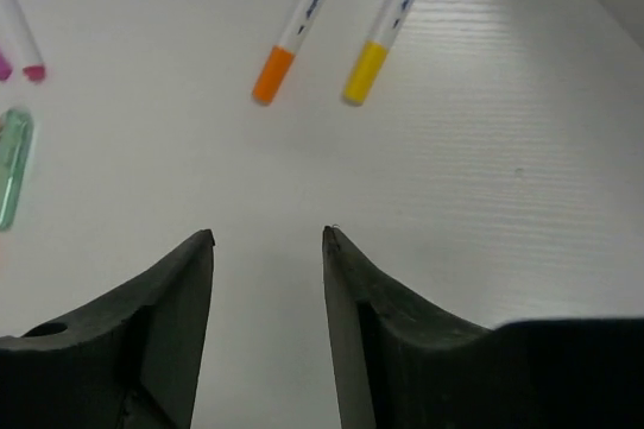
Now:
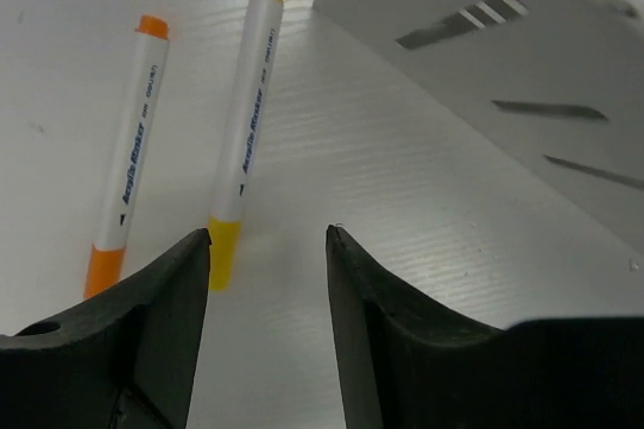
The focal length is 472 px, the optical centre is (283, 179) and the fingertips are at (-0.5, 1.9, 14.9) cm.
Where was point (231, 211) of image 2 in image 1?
[382, 39]
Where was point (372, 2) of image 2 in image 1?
out of view
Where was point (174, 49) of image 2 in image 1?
out of view
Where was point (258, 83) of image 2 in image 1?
out of view
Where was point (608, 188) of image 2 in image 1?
out of view
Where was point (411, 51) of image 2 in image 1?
out of view
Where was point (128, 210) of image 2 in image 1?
[308, 24]
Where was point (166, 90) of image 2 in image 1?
out of view
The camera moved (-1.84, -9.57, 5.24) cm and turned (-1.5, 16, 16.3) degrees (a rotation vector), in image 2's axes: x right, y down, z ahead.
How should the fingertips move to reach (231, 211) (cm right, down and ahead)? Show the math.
Match in image 1: (382, 39)
Lens distortion: small
Corrected for the turn = (382, 39) rotated by (1.5, -16, -16.3) degrees = (206, 23)
Shift in y = 23 - 211 = -188 px
Pixels from centre = 23 - 179 = -156 px
Depth = (focal length * move down - pixels from centre * move ahead) / shift = (472 * (-9.57) - (-156) * 5.24) / (-188) = (-4517.04 - (-817.44)) / (-188) = -3699.6 / (-188) = 19.7 cm
Right of the camera = (x - centre x) * depth / focal length = (231 - 283) * 19.7 / 472 = -2.2 cm
Down from the camera = (y - centre y) * depth / focal length = (211 - 179) * 19.7 / 472 = 1.3 cm
From the fingertips = (right, down, depth) - fingertips = (-2.2, 1.3, 19.7) - (-0.5, 1.9, 14.9) = (-1.7, -0.6, 4.8) cm
Would closing now pinch that exact spot? no
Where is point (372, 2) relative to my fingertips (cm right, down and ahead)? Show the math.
Match in image 1: out of view, so can't triangulate
Depth ≈ 12.9 cm
Right of the camera = (x - centre x) * depth / focal length = (372 - 283) * 12.9 / 472 = 2.4 cm
Down from the camera = (y - centre y) * depth / focal length = (2 - 179) * 12.9 / 472 = -4.8 cm
From the fingertips = (right, down, depth) - fingertips = (2.4, -4.8, 12.9) - (-0.5, 1.9, 14.9) = (2.9, -6.7, -2.0) cm
Would closing now pinch that exact spot? no
